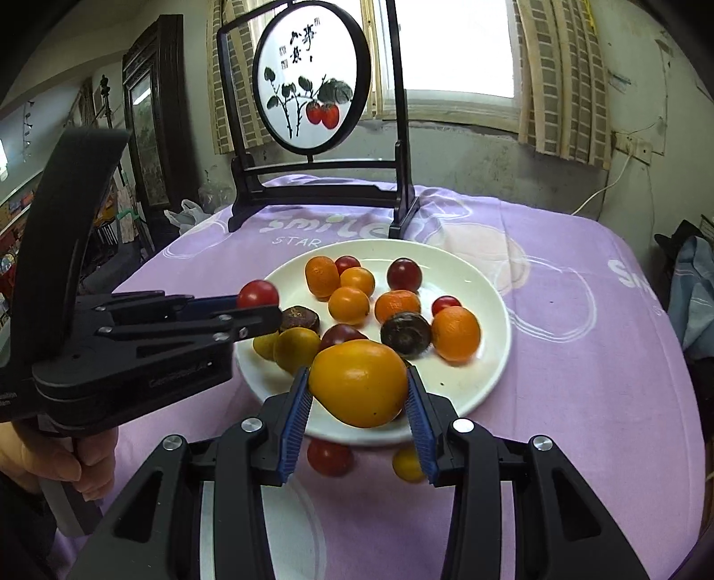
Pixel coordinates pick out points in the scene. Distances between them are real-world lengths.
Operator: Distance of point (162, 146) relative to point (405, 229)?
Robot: 1.482 meters.
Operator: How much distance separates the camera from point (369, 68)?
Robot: 0.259 meters.
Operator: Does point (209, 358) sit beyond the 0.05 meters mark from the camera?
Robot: Yep.
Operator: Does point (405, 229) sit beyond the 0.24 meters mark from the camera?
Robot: Yep.
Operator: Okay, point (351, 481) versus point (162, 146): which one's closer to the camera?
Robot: Point (351, 481).
